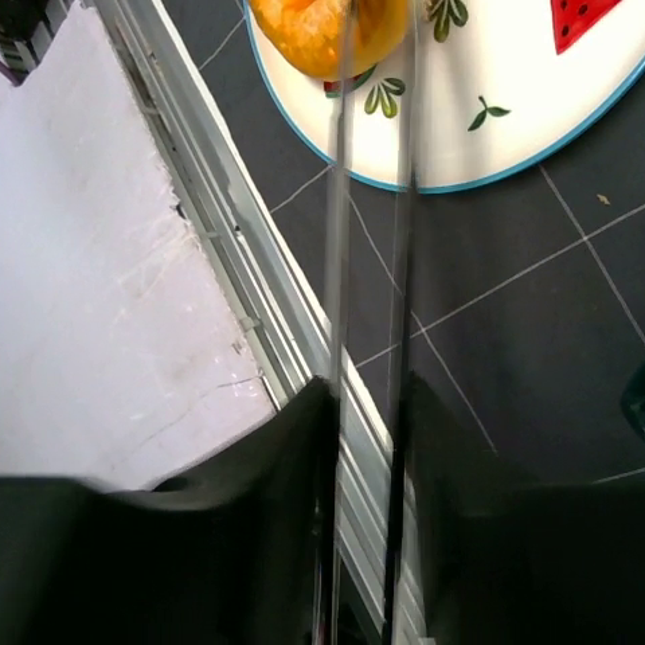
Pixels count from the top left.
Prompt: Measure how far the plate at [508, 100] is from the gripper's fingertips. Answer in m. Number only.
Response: 0.140

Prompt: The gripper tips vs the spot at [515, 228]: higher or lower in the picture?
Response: lower

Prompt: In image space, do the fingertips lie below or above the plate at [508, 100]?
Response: below

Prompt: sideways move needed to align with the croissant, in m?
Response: left 0.032

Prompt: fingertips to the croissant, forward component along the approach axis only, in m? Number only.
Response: 0.153

